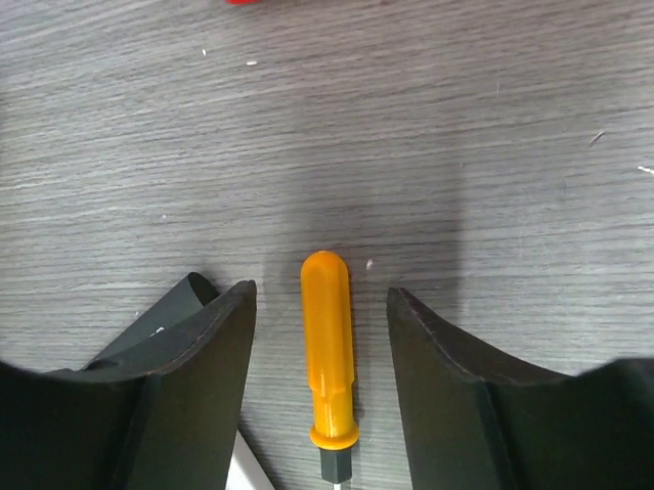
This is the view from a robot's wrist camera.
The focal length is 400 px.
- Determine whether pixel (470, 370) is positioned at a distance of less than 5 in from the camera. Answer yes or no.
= yes
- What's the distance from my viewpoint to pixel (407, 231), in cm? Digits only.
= 14.8
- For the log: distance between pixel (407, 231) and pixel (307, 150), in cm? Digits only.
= 4.9
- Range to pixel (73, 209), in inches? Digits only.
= 7.4
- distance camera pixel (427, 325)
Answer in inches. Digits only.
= 3.9
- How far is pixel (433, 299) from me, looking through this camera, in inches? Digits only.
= 5.9
